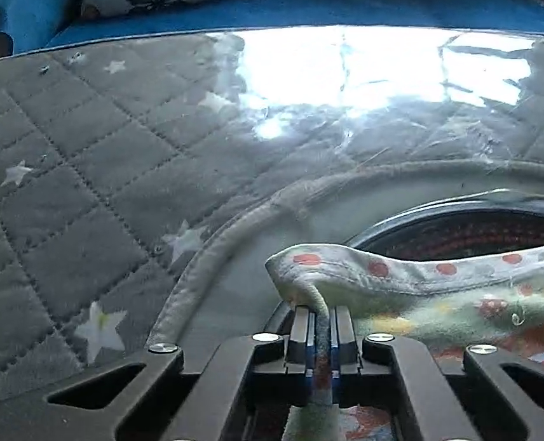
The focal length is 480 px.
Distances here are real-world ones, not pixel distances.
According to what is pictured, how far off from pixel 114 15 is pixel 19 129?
116.6cm

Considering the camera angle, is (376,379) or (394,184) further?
(394,184)

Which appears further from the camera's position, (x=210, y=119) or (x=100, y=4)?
(x=100, y=4)

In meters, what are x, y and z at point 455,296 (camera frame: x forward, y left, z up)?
(0.185, -0.076, -0.032)

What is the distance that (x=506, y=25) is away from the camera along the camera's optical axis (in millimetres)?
1162

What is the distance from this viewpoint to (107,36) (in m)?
1.199

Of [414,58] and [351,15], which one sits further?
[351,15]

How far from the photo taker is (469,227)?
220mm

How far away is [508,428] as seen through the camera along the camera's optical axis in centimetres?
6.6

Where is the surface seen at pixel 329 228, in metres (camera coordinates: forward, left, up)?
(0.225, -0.027, -0.004)

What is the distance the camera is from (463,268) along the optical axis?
0.199 m

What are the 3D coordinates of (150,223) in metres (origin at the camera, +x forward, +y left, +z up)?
(0.234, 0.061, -0.002)

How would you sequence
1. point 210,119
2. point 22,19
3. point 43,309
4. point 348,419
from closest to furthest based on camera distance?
point 348,419
point 43,309
point 210,119
point 22,19

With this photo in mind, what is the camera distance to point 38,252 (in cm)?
22.3

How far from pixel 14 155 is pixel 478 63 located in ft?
1.150

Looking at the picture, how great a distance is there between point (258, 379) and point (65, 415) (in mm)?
43

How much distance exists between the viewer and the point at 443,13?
4.011 ft

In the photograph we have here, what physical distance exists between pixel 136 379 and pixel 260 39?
0.344 m

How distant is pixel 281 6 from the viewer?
1.280 metres

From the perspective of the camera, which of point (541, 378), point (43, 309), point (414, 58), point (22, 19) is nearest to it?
point (541, 378)

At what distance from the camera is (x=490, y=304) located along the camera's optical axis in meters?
0.184

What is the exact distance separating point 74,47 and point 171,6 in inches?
40.72

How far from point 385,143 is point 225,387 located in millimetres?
214
